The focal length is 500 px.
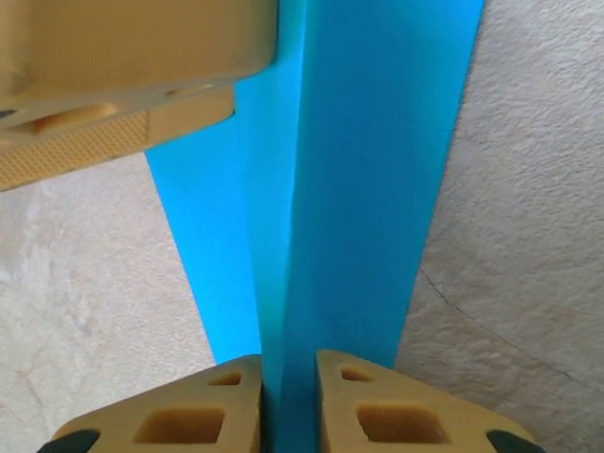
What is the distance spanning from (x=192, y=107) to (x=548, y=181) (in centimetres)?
7.3

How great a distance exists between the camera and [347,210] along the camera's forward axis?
0.267 ft

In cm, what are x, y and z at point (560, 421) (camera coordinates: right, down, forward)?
(3.9, 2.9, 7.7)

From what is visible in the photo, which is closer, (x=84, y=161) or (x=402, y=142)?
(x=402, y=142)

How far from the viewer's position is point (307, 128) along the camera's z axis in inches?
3.02

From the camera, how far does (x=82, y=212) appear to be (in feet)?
0.49

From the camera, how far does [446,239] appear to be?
0.09 metres

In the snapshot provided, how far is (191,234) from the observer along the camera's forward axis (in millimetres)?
119

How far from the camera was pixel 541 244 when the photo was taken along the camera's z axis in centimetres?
7.7

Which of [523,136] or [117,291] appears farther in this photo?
[117,291]

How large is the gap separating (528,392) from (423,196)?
3.4 cm

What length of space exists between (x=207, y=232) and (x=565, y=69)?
79mm

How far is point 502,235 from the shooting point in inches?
3.15

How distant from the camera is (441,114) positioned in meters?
0.08

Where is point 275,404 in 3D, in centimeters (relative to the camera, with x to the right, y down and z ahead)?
(-0.4, 2.9, 8.2)

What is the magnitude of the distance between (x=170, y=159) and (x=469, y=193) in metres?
0.07

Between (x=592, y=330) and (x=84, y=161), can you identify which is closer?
(x=592, y=330)

